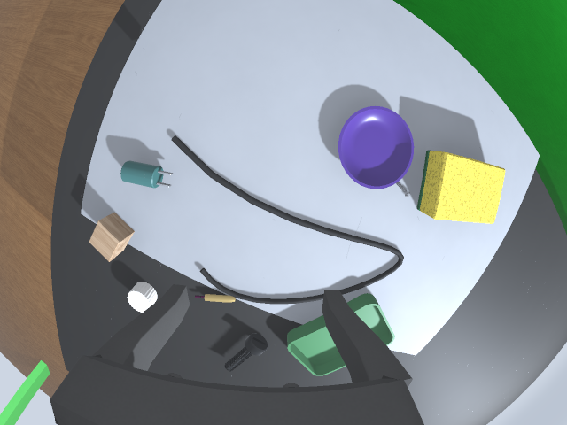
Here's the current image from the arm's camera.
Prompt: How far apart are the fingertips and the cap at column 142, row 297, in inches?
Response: The fingertips are 8.6 inches from the cap at column 142, row 297.

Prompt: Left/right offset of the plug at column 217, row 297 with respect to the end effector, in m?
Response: From here, 0.062 metres to the left.

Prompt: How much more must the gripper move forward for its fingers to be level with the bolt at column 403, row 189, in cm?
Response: 13.2 centimetres more.

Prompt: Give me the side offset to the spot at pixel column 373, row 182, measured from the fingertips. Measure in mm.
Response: From here, 112 millimetres to the right.

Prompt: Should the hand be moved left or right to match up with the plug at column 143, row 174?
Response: Should be left.

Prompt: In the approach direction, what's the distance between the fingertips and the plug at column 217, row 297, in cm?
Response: About 13.0 centimetres.

